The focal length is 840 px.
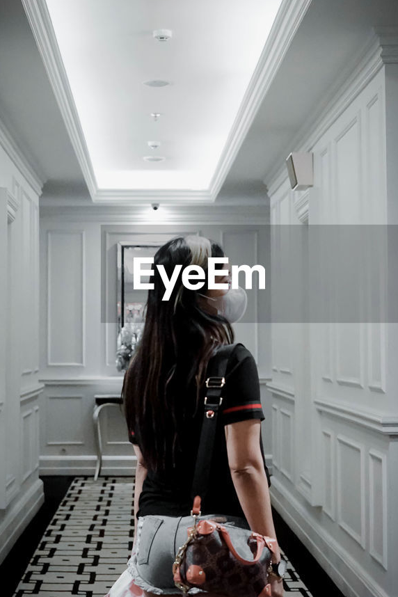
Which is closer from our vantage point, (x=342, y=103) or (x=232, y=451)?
(x=232, y=451)

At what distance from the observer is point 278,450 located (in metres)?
6.46

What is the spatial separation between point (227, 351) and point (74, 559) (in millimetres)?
3458

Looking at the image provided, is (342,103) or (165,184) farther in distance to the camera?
(165,184)

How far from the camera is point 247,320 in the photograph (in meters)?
8.05

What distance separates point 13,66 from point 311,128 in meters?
1.86

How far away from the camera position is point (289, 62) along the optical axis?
394cm

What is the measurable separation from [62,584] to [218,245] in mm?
3000

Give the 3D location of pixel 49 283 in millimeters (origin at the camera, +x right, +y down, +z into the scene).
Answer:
(-1435, -145, 8023)

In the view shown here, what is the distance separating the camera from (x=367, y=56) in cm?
374

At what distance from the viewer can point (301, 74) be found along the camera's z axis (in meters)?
4.12

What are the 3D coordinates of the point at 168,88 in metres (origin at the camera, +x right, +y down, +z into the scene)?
(-0.20, -1.37, 5.40)

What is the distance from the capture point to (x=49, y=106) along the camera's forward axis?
4644 mm

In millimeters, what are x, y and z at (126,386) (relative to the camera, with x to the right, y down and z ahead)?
(-153, 185, 1767)

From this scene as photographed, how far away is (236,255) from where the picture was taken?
8.18 m

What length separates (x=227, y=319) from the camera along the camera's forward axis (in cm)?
175

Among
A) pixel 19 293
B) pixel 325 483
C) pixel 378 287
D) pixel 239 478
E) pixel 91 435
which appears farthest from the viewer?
pixel 91 435

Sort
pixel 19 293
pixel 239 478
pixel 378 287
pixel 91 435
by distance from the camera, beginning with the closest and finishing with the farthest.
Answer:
pixel 239 478 < pixel 378 287 < pixel 19 293 < pixel 91 435

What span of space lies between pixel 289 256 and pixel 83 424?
3010mm

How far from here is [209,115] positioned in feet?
19.8

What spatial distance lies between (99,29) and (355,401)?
2.32 m

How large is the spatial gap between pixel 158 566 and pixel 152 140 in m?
5.50

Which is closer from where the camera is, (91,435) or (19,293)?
(19,293)
